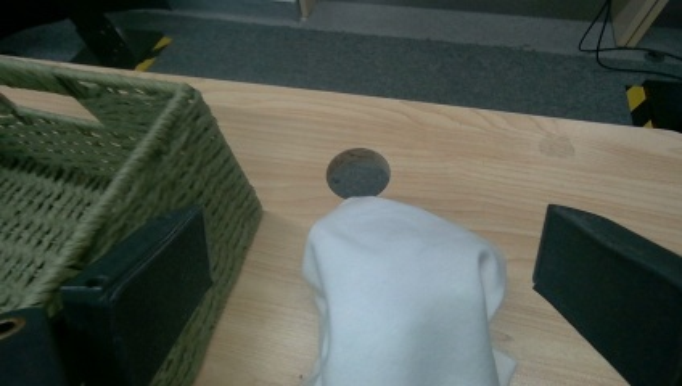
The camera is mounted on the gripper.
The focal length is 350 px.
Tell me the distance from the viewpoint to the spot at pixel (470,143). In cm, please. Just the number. 27.8
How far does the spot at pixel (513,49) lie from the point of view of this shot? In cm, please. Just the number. 122.0
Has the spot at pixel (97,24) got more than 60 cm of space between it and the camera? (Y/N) Y
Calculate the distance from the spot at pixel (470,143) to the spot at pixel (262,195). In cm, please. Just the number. 16.8
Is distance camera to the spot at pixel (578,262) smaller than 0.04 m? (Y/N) N
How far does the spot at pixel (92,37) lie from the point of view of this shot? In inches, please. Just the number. 52.3
